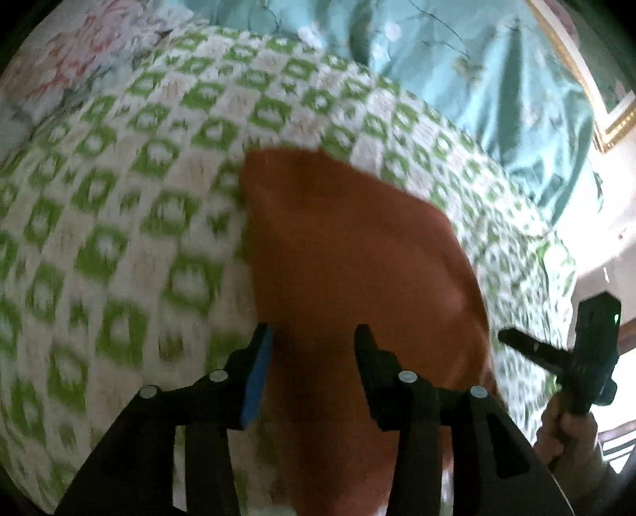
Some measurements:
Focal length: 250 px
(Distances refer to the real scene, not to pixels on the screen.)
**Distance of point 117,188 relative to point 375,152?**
around 27.2 cm

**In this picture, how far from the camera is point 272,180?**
around 18.3 cm

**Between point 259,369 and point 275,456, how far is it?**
around 10.5 cm

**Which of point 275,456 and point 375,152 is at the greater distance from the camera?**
point 375,152

